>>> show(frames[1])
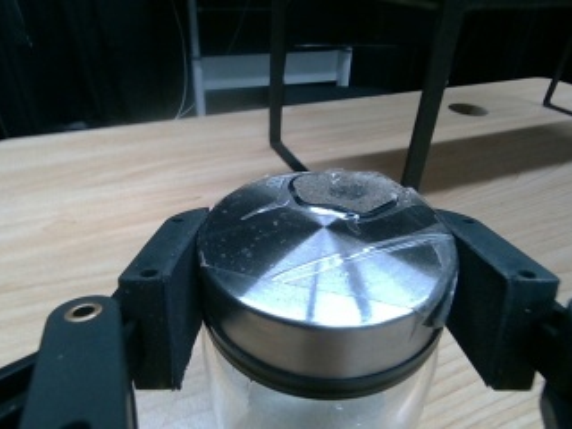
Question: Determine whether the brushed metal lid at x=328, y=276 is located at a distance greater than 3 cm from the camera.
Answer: yes

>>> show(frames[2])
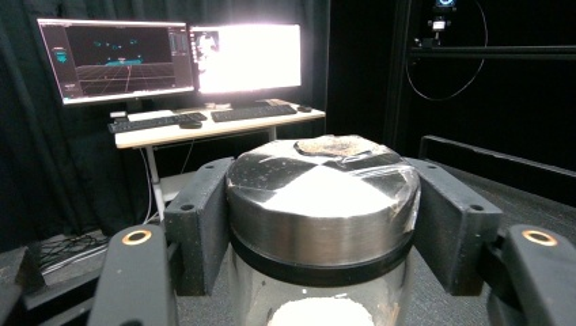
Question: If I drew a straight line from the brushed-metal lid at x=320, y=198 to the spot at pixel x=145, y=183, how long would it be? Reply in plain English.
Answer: Around 207.8 cm, point to point.

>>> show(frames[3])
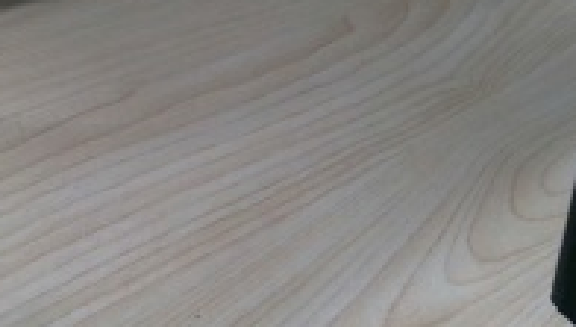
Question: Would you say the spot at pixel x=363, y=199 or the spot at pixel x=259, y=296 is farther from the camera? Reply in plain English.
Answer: The spot at pixel x=363, y=199 is more distant.

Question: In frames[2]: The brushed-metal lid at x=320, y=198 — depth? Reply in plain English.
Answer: That's 7.0 cm.

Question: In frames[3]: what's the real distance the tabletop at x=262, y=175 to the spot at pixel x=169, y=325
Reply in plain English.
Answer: I'd say 8.3 cm.

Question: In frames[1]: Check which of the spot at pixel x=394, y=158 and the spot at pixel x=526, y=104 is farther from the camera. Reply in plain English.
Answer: The spot at pixel x=526, y=104 is farther.

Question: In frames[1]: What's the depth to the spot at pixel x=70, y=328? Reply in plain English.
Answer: About 6.2 cm from the camera.

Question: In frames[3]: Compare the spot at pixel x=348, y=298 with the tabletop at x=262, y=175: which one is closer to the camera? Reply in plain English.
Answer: Going with the spot at pixel x=348, y=298.

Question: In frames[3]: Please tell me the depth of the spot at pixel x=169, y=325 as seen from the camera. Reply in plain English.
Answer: 18.6 cm from the camera.

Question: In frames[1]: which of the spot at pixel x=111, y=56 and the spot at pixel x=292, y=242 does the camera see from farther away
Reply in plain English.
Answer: I think the spot at pixel x=111, y=56.

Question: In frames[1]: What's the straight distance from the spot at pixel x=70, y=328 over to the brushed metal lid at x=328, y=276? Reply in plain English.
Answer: My estimate is 4.4 cm.

